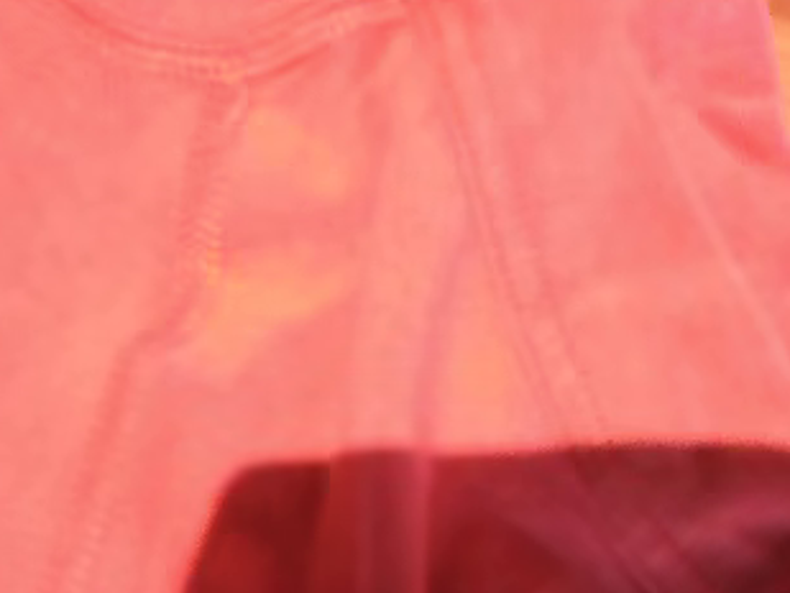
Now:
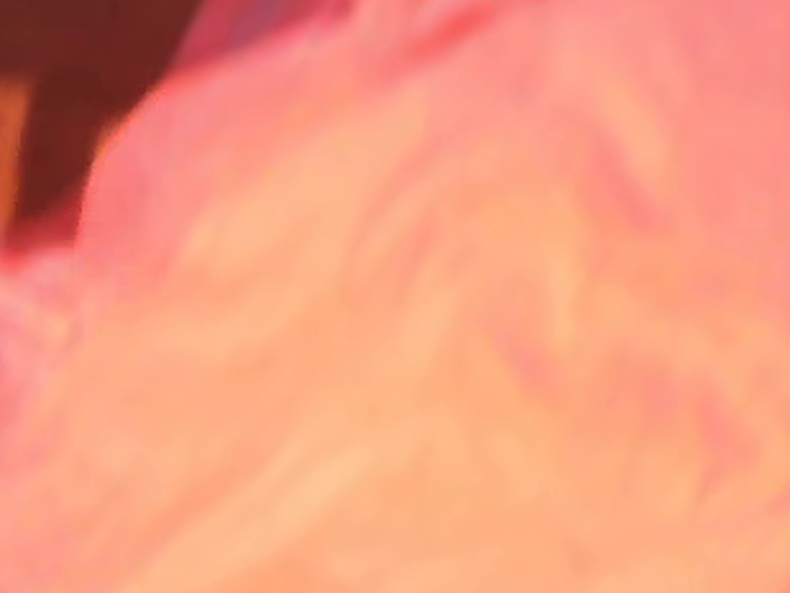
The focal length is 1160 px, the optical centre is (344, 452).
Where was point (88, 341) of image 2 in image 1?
out of view
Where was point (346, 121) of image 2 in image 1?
out of view
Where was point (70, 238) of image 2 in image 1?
out of view
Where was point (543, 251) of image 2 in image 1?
out of view
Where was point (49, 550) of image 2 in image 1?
out of view
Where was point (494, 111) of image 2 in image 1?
out of view
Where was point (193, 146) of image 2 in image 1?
out of view
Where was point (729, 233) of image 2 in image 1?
out of view
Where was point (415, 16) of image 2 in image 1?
out of view
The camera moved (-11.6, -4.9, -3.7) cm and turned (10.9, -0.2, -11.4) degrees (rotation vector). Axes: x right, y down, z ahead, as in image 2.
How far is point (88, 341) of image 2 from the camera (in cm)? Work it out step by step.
In image 1: out of view, so can't triangulate
Depth by eye ≈ 27.5 cm
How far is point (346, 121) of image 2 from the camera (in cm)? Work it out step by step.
In image 1: out of view, so can't triangulate
Depth by eye ≈ 29.2 cm
